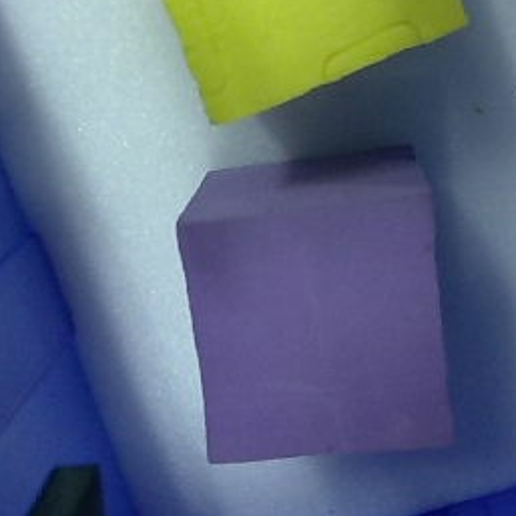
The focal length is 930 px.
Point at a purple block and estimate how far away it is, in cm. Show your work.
Pixel: (310, 264)
Opposite edges: (194, 318), (438, 295)
Apparent size = √((438 - 194)² + (318 - 295)²) = 245 px
Physical size ≈ 5.6 cm
Distance = focal length × physical size / apparent size = 930 × 5.6 / 245 = 21.3 cm
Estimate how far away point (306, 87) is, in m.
0.201
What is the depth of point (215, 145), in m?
0.268
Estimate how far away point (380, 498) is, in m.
0.286
